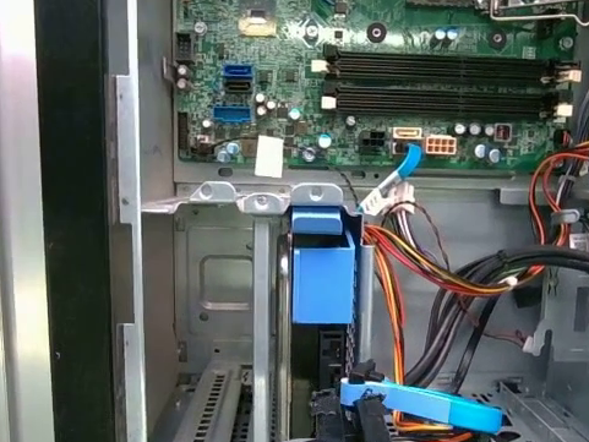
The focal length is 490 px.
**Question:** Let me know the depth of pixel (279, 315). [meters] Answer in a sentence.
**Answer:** The camera is separated from pixel (279, 315) by 0.172 m.

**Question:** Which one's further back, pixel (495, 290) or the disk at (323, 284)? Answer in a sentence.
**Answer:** Comparing how far pixel (495, 290) and the disk at (323, 284) are from the camera, the farther is pixel (495, 290).

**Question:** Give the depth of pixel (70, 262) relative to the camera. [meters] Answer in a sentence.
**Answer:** Pixel (70, 262) lies at roughly 0.147 m from the camera.

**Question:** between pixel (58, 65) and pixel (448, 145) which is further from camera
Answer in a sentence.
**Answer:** From the camera's viewpoint, the farther of pixel (58, 65) and pixel (448, 145) is pixel (448, 145).

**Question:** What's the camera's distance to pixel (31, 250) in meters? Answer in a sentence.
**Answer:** Relative to the camera, pixel (31, 250) sits at a depth of 0.321 m.

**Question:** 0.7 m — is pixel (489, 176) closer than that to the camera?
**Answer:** yes

